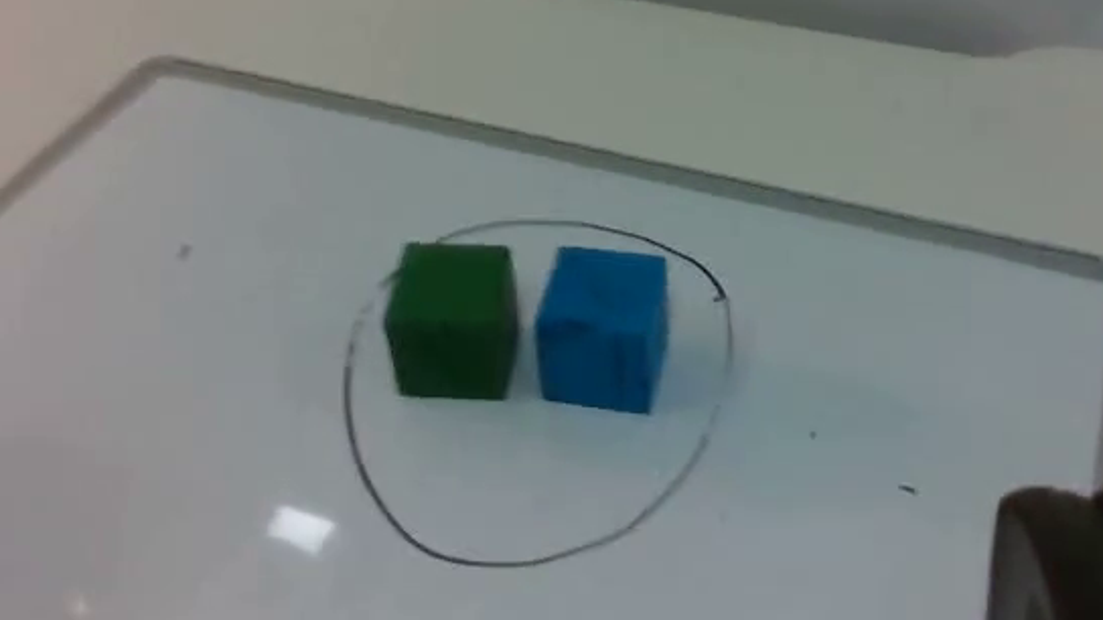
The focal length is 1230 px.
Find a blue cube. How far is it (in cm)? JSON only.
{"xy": [603, 317], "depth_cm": 50.6}
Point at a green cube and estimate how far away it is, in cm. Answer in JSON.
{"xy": [449, 317], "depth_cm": 51.0}
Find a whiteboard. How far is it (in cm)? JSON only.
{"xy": [175, 529], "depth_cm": 49.7}
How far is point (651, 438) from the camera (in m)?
0.524
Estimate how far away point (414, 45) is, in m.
0.774
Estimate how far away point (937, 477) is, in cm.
50.4
